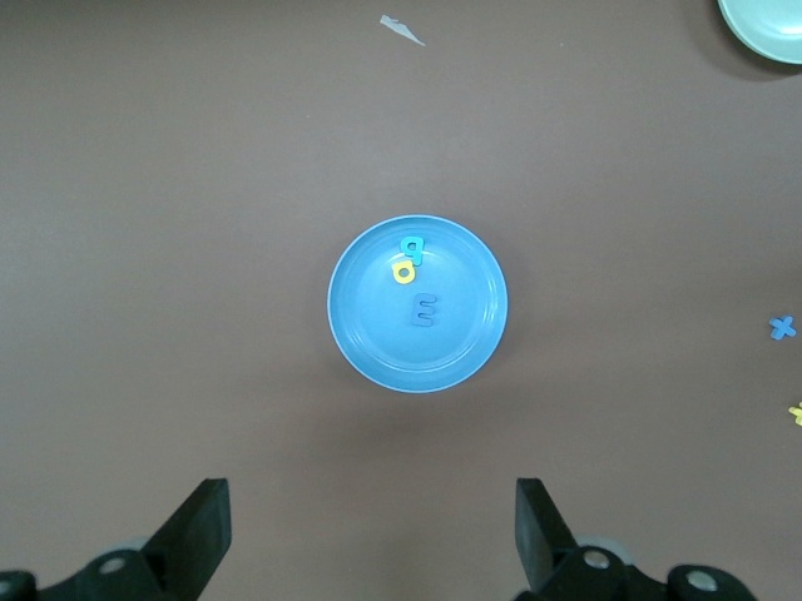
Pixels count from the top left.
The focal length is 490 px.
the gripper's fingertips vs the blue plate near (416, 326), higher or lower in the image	lower
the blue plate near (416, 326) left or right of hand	right
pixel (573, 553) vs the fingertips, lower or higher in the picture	lower
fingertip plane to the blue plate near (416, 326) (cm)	39.3
